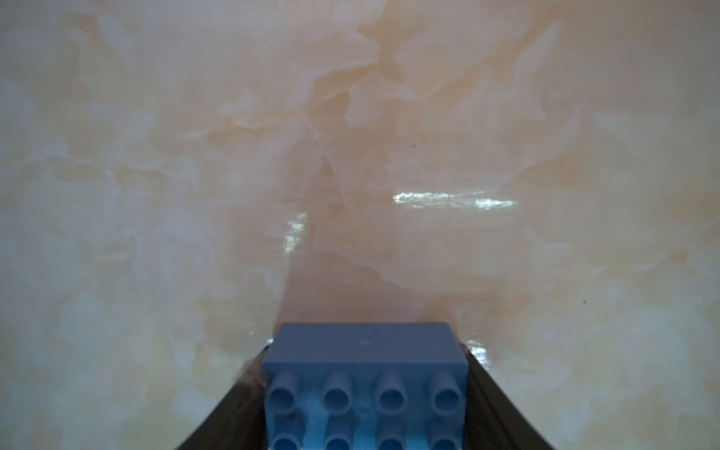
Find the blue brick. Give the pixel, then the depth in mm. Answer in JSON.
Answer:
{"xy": [366, 370], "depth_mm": 74}

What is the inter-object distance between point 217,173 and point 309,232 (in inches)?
1.45

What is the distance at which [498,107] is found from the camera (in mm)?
82

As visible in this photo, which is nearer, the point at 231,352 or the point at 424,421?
the point at 424,421

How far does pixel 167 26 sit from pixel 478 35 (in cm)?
9.8

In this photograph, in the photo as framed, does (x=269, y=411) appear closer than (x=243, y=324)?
Yes

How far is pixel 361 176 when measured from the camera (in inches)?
3.41

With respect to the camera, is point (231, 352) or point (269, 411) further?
point (231, 352)

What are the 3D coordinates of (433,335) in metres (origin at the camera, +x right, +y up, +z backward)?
(0.026, -0.037, -0.087)

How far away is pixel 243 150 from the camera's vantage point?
3.36 inches

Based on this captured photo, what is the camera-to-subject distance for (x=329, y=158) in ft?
0.28

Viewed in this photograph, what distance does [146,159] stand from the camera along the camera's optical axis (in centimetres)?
8.6

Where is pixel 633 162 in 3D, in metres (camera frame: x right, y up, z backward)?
(0.093, 0.018, -0.085)

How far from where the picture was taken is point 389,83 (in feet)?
0.27

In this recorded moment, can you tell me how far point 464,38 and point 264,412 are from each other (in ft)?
0.40

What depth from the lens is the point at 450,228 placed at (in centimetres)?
8.9

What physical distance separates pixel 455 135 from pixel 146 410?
6.14 inches

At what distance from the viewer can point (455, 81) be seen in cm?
8.1
